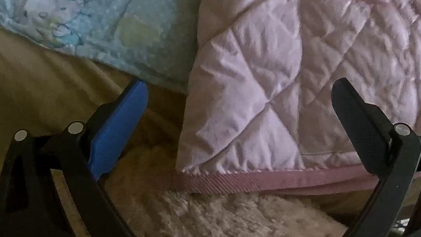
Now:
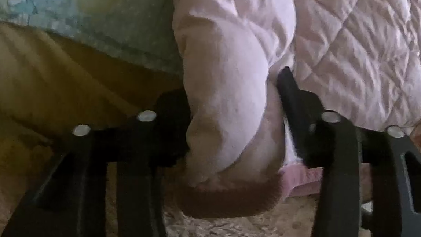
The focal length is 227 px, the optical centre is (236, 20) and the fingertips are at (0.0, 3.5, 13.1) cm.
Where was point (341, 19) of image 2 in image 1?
[341, 53]
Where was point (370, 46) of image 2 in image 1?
[366, 75]
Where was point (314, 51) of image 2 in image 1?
[316, 81]
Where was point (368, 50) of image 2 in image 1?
[364, 78]
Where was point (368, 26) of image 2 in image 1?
[365, 58]
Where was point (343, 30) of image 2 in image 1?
[343, 62]
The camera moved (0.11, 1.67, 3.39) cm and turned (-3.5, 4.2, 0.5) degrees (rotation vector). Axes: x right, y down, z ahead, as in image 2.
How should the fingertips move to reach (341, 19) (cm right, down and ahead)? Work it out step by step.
In image 1: (341, 53)
Lens distortion: too large to triangulate
Depth by eye ≈ 14.8 cm
Right of the camera ≈ 7.4 cm
Down from the camera ≈ -0.1 cm
From the fingertips = (right, down, depth) - fingertips = (7.4, -0.1, 14.8) - (0.0, 3.5, 13.1) = (7.4, -3.6, 1.7) cm
Between the fingers? no
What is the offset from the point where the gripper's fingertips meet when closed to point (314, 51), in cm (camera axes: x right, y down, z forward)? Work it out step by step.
In image 1: (316, 81)
Lens distortion: too large to triangulate
Depth by eye ≈ 13.7 cm
Right of the camera ≈ 4.9 cm
Down from the camera ≈ 2.0 cm
From the fingertips = (right, down, depth) - fingertips = (4.9, 2.0, 13.7) - (0.0, 3.5, 13.1) = (4.9, -1.5, 0.6) cm
Between the fingers? maybe
